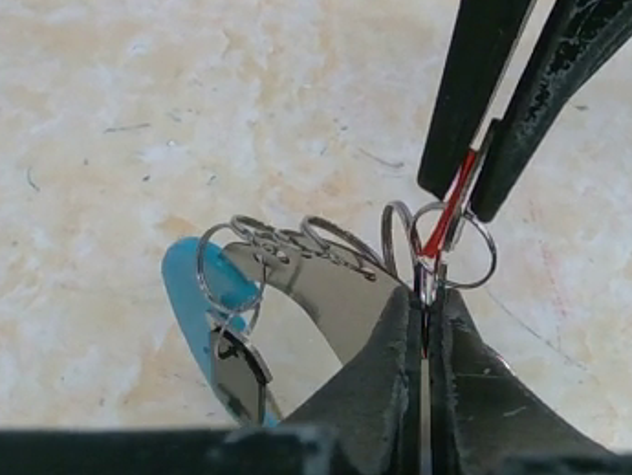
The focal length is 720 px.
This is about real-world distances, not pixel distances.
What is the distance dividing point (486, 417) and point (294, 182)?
1.011 feet

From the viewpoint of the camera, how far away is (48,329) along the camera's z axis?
0.346 m

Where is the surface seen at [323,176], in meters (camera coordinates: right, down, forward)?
(0.005, -0.032, 0.386)

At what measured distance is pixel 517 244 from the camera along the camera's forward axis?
0.355m

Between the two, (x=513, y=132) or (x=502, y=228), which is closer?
(x=513, y=132)

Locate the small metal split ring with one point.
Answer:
[464,255]

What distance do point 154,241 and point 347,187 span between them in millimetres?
100

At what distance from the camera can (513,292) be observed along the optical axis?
340 millimetres

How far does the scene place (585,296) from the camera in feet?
1.102

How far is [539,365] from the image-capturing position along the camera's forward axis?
319mm

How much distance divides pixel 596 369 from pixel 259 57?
26.5 centimetres

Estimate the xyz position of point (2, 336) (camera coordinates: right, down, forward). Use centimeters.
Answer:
(-13.9, 4.4, 34.6)

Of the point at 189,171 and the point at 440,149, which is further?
the point at 189,171

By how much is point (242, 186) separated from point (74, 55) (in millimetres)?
146

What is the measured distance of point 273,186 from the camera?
384 mm

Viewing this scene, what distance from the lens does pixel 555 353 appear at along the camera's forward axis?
321 mm

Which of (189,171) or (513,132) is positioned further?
(189,171)

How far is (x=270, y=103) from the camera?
0.418 m
